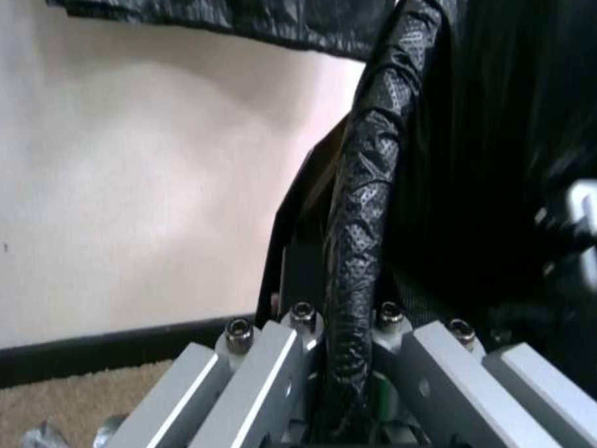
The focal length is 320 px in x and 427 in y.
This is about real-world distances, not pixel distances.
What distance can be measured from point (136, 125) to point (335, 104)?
0.839 ft

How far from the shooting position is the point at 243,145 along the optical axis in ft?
1.367

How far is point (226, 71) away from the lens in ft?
1.231

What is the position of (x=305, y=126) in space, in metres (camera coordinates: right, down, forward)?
(0.011, -0.101, 0.442)

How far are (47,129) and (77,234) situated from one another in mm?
99

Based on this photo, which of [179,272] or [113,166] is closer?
[113,166]

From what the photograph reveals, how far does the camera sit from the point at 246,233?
0.469 m

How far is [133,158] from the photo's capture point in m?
0.371

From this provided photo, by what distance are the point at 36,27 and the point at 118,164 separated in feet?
0.386

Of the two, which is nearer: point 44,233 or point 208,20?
point 208,20

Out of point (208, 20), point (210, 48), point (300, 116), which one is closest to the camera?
point (208, 20)

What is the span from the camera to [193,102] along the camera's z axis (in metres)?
0.373

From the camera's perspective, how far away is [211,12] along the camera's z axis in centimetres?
29.2

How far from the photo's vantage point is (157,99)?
0.357 metres

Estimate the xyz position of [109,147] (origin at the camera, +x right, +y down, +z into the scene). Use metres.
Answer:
(-0.212, -0.064, 0.356)

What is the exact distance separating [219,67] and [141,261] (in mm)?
218

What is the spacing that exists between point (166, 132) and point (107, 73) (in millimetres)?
73

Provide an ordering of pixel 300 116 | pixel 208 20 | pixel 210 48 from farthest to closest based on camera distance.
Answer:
1. pixel 300 116
2. pixel 210 48
3. pixel 208 20

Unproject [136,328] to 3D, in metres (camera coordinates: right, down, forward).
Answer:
(-0.238, 0.116, 0.463)

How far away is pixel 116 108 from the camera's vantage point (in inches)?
13.57

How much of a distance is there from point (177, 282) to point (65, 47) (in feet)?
0.821

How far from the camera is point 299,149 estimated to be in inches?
17.75

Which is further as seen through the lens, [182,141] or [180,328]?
[180,328]
